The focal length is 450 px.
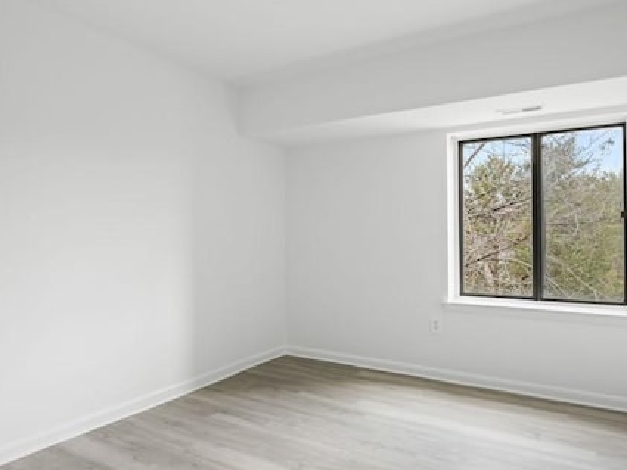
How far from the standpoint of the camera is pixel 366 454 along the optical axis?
2.41m

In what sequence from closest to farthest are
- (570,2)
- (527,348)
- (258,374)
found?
(570,2), (527,348), (258,374)

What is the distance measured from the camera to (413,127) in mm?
3535

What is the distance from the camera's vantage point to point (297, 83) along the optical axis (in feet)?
11.7

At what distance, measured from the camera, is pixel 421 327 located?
369cm

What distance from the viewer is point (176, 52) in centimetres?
325

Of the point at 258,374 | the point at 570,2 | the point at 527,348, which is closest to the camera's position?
the point at 570,2

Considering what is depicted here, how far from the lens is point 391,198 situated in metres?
3.84

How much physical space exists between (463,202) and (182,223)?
7.50ft

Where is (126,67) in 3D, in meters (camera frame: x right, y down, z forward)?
(-1.24, -1.12, 3.07)

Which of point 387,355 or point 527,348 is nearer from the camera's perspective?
point 527,348

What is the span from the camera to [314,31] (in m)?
2.85

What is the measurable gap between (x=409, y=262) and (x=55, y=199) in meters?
2.58

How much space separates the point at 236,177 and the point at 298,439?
2.22 metres

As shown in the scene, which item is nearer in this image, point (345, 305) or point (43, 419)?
point (43, 419)

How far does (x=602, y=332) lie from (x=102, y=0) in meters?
3.72

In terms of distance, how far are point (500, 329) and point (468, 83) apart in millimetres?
1827

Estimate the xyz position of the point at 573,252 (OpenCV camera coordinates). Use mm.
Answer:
(1946, 133, 3210)

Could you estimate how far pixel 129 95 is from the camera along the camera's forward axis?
3090 millimetres

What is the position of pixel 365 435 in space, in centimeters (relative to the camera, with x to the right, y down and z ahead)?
(31, 119, 265)

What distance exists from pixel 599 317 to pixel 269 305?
8.99 ft

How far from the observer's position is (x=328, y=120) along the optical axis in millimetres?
3410

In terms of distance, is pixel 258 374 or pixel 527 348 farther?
pixel 258 374
